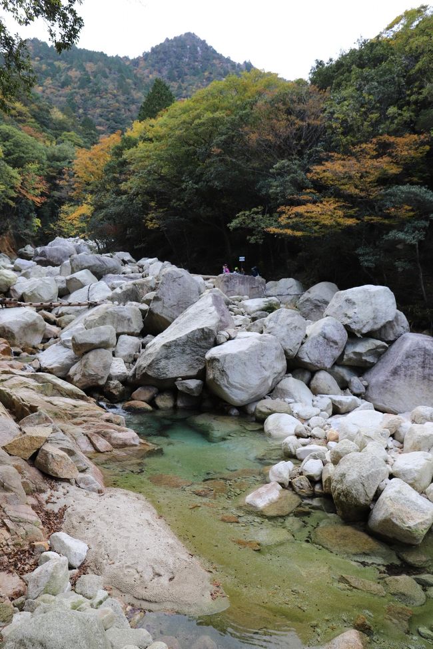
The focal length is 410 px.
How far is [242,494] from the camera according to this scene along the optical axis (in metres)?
6.34

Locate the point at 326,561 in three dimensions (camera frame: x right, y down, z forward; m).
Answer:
(1.27, 2.76, 4.77)

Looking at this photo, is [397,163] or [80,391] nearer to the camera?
[80,391]

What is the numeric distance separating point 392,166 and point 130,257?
52.2 feet

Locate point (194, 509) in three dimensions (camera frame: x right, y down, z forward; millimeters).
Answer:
(-314, 2602, 5762)

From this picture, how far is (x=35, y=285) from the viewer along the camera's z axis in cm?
1678

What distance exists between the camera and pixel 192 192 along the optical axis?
77.4 feet

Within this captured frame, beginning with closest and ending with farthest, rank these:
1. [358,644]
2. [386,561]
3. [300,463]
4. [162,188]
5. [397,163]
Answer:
[358,644] < [386,561] < [300,463] < [397,163] < [162,188]

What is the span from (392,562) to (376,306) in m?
7.97

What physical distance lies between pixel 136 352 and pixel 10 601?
31.6 feet

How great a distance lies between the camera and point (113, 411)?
34.5 ft

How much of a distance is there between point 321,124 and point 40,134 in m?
33.7

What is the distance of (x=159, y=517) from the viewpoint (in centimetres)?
541

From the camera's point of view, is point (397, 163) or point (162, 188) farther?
point (162, 188)

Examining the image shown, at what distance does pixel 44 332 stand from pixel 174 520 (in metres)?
11.0

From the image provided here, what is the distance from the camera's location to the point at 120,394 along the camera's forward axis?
36.9 ft

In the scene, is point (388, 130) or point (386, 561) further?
point (388, 130)

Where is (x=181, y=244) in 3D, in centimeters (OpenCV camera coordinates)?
(-254, -580, 2977)

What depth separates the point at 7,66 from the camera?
6.39 metres

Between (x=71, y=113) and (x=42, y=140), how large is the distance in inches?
745

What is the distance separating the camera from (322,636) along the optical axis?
142 inches

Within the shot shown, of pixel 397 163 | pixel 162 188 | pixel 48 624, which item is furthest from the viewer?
pixel 162 188

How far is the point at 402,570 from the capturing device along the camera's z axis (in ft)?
15.3
